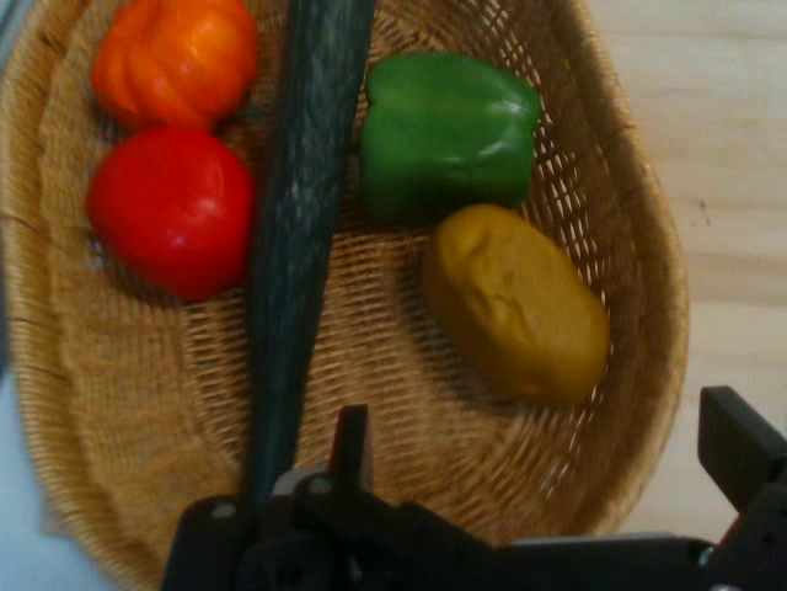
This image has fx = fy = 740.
the brownish potato located at <517, 303> est. width (inches): 2.4
the brownish potato located at <517, 303> estimated length (inches): 3.7
the red tomato located at <171, 209>–the green bell pepper located at <450, 129> distance (inches): 4.9
